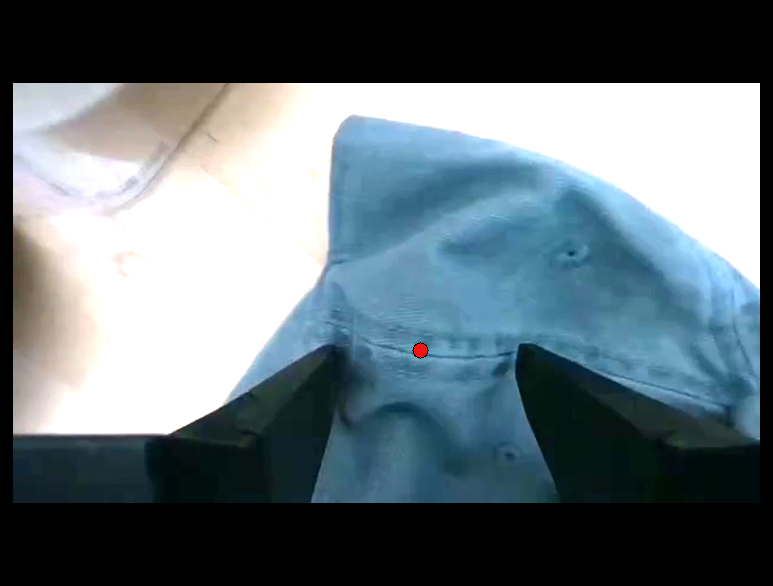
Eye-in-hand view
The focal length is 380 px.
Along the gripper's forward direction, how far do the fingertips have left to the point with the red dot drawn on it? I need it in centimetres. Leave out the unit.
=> 0.7
